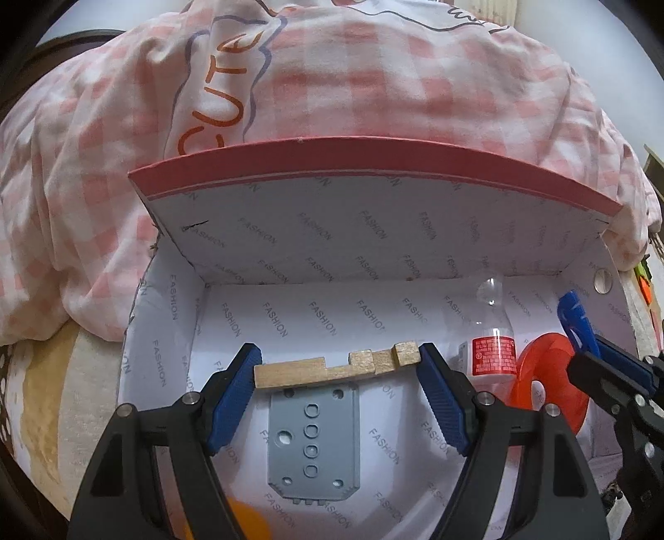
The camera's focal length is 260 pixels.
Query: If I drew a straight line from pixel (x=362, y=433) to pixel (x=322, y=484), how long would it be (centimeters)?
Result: 3.2cm.
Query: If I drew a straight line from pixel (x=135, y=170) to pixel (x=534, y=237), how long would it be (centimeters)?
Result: 20.0cm.
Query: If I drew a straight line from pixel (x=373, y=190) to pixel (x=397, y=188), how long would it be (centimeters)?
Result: 0.9cm.
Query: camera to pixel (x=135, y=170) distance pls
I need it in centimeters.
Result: 6.8cm.
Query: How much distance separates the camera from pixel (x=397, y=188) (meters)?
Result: 0.092m.
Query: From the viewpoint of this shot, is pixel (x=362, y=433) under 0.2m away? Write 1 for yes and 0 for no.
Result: 1
